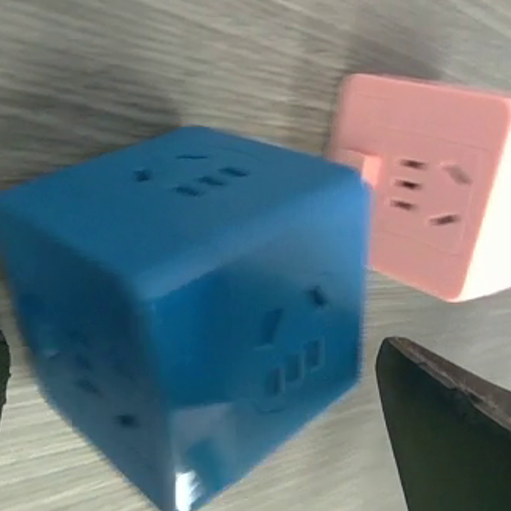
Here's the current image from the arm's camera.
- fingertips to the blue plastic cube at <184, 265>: 55 millimeters
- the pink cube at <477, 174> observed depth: 171 millimeters
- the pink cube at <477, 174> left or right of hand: Right
